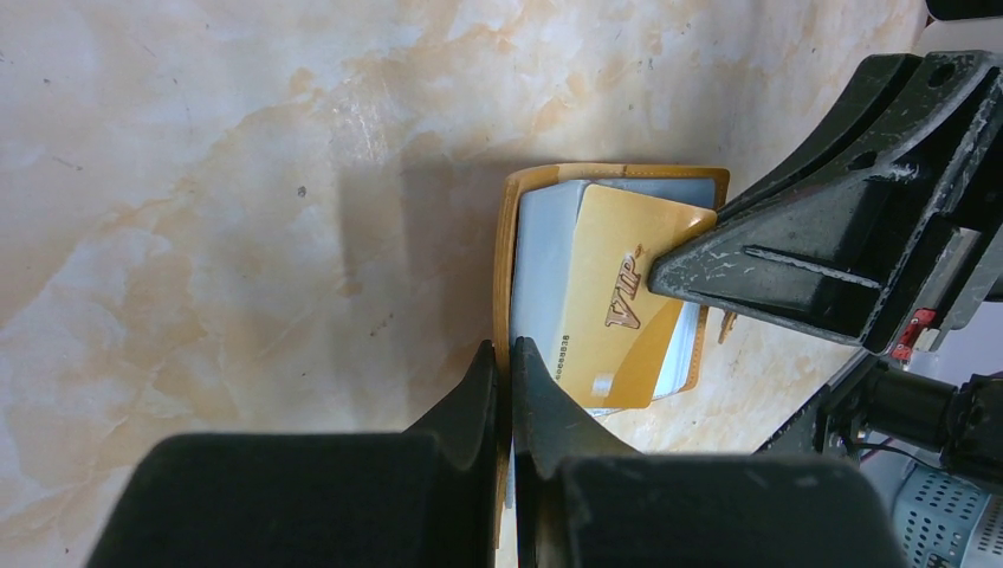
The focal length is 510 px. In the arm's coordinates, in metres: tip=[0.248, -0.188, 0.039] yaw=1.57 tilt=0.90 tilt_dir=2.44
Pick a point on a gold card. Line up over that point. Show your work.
Gold card: at (635, 225)
Where the gripper would land: (459, 328)
Gap right in the picture ≈ 0.060 m
Gap up in the picture ≈ 0.032 m
Picture right, in the arm's axes = (cos(yaw), sin(yaw)) = (cos(1.57), sin(1.57)) = (0.001, 1.000)
Picture up, in the arm's axes = (-sin(yaw), cos(yaw)) = (-1.000, 0.001)
Move = gap right × picture right + gap up × picture up = 0.060 × (0.001, 1.000) + 0.032 × (-1.000, 0.001) = (-0.032, 0.060) m
Target = tip + move = (0.248, -0.188) + (-0.032, 0.060) = (0.216, -0.128) m
Length of the move = √((-0.032)² + 0.060²) = 0.068 m
Lined up before the move (within 0.02 m)? 0.068 ≥ 0.02, so no
